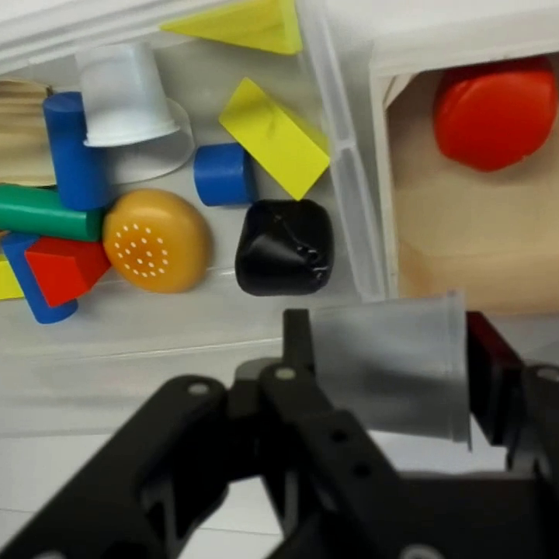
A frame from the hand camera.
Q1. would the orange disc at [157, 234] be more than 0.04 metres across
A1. yes

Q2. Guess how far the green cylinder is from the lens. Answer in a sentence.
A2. The green cylinder has a depth from the camera of 0.342 metres.

